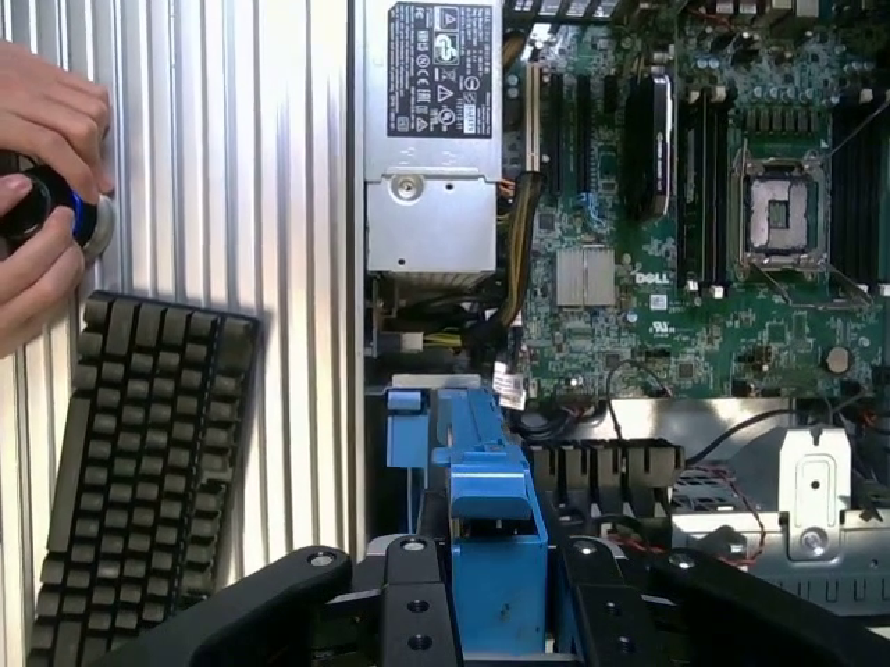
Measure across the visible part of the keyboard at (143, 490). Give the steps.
Physical span ≈ 12.1 cm
Opposite edges: (59, 477), (226, 504)
Span in the image = √((226 − 59)² + (504 − 477)²) = 169 px
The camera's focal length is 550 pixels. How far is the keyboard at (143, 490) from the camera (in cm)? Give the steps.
Distance from the camera = focal length × physical span ÷ span in the image = 550 × 12.1 ÷ 169 = 39.4 cm
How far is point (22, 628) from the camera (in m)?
0.428
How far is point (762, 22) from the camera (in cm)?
41.0
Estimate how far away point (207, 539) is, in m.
0.404
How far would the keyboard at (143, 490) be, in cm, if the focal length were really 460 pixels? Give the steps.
Distance from the camera = focal length × physical span ÷ span in the image = 460 × 12.1 ÷ 169 = 32.9 cm
